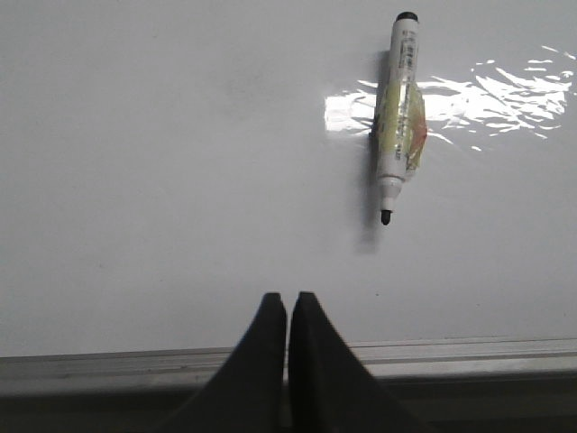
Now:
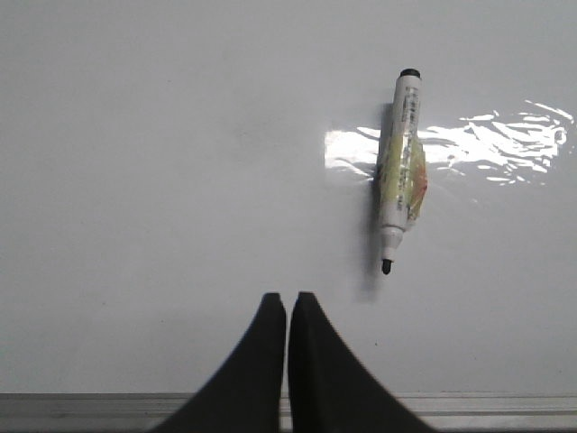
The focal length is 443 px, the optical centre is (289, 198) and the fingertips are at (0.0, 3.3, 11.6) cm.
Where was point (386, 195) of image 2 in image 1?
[384, 144]
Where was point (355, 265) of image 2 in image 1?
[354, 218]
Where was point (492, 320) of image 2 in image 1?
[495, 267]
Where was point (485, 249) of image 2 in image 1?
[487, 197]
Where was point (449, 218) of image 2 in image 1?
[450, 167]
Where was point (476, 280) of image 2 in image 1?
[478, 227]
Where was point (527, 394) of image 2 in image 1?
[532, 337]
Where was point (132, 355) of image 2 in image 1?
[133, 316]
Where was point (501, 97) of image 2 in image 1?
[504, 41]
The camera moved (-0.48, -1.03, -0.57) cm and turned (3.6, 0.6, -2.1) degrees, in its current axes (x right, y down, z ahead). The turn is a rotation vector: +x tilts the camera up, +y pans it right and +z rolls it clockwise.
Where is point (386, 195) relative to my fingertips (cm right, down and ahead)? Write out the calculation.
Match in image 1: (384, 144)
Lens distortion: small
Corrected for the turn = (384, 144) rotated by (-3.6, -0.6, 2.1) degrees = (380, 176)
Parallax in y = 176 - 195 = -19 px
Pixels from centre = 176 - 198 = -22 px
Depth = (focal length · move down - pixels from centre · move ahead) / parallax = (443 · (-1.03) - (-22) · (-0.57)) / (-19) = (-456.29 - 12.54) / (-19) = -468.83 / (-19) = 24.7 cm
Right of the camera = (x - centre x) · depth / focal length = (386 - 289) · 24.7 / 443 = 5.4 cm
Down from the camera = (y - centre y) · depth / focal length = (195 - 198) · 24.7 / 443 = -0.2 cm
From the fingertips = (right, down, depth) - fingertips = (5.4, -0.2, 24.7) - (0.0, 3.3, 11.6) = (5.4, -3.5, 13.1) cm
Is that point where the fingertips would close? no
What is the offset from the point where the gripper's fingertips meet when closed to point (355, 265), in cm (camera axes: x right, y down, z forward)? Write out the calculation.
Match in image 1: (354, 218)
Lens distortion: small
Corrected for the turn = (354, 218) rotated by (-3.6, -0.6, 2.1) degrees = (348, 248)
Parallax in y = 248 - 265 = -17 px
Pixels from centre = 248 - 198 = 50 px
Depth = (focal length · move down - pixels from centre · move ahead) / parallax = (443 · (-1.03) - 50 · (-0.57)) / (-17) = (-456.29 - (-28.5)) / (-17) = -427.79 / (-17) = 25.2 cm
Right of the camera = (x - centre x) · depth / focal length = (355 - 289) · 25.2 / 443 = 3.8 cm
Down from the camera = (y - centre y) · depth / focal length = (265 - 198) · 25.2 / 443 = 3.8 cm
From the fingertips = (right, down, depth) - fingertips = (3.8, 3.8, 25.2) - (0.0, 3.3, 11.6) = (3.8, 0.5, 13.6) cm
Is that point where the fingertips would close? no
